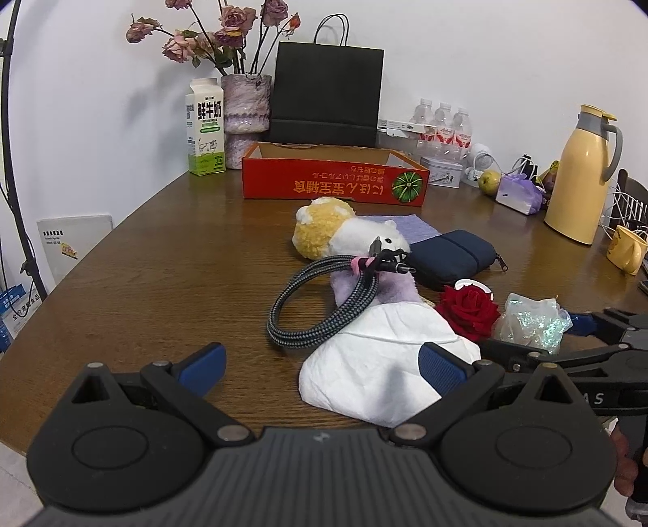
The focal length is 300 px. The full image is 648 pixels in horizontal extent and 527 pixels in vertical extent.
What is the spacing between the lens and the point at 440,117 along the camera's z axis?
2.398ft

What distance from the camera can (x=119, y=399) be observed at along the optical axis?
6.4 centimetres

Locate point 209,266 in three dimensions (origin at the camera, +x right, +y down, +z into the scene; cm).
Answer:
(-11.7, -0.3, 29.8)

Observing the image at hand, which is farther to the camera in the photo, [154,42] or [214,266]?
[154,42]

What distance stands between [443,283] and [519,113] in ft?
2.794

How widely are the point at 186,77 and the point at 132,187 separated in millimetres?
374

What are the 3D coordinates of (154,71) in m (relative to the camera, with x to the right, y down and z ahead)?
(-0.472, -0.556, 0.613)

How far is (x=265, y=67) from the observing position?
660mm

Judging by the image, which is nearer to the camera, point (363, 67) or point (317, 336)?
point (317, 336)

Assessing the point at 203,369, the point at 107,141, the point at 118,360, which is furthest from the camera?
the point at 107,141

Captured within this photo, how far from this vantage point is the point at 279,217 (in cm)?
42.4

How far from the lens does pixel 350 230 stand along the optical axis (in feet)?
0.932

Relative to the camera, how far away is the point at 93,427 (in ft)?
0.156

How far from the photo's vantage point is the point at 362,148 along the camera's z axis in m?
0.668

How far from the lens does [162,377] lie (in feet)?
0.267

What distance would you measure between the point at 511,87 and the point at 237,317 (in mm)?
998

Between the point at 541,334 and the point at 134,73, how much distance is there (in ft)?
3.357
